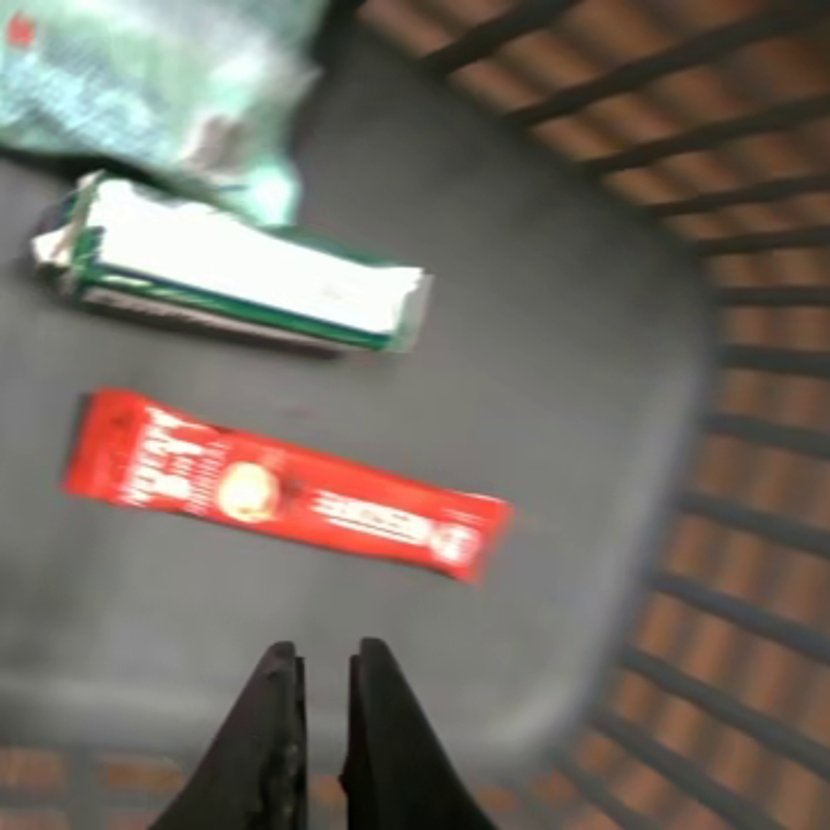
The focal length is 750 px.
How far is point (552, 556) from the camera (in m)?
0.306
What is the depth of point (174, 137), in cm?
18.5
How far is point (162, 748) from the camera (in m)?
0.245
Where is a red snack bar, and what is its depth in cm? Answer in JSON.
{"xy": [157, 462], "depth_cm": 21.8}
